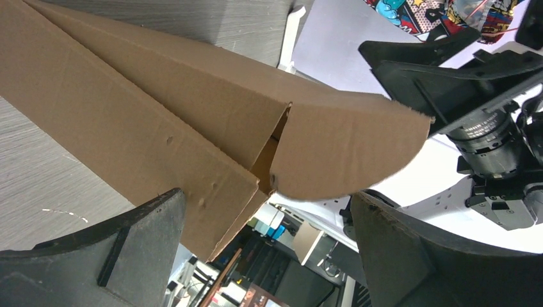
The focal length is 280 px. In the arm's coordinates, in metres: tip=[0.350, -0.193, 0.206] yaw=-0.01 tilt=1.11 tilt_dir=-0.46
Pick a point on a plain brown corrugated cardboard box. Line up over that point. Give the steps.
Plain brown corrugated cardboard box: at (95, 71)
Where the gripper would land: (7, 46)
Gap right in the picture: about 0.008 m
Gap up in the picture: about 0.020 m, after correcting for the viewing angle (in raw pixels, the point is below the landing spot)
Picture right, in the arm's axes = (cos(yaw), sin(yaw)) = (cos(-0.01), sin(-0.01)) = (1.000, -0.010)
Picture up, in the arm's axes = (-sin(yaw), cos(yaw)) = (0.010, 1.000)
Move = gap right * picture right + gap up * picture up = 0.008 * (1.000, -0.010) + 0.020 * (0.010, 1.000) = (0.008, 0.020) m
New position = tip + move = (0.350, -0.193) + (0.008, 0.020) = (0.358, -0.173) m
Length of the move = sqrt(0.008^2 + 0.020^2) = 0.022 m
Lined up before the move (within 0.02 m)? 0.022 >= 0.02, so no
